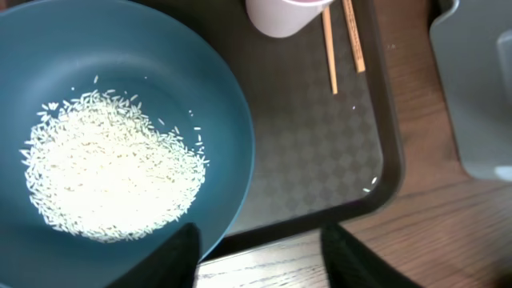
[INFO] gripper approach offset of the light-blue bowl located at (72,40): 5 inches
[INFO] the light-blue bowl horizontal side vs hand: left
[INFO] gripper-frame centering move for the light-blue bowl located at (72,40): 5 inches left, then 2 inches up
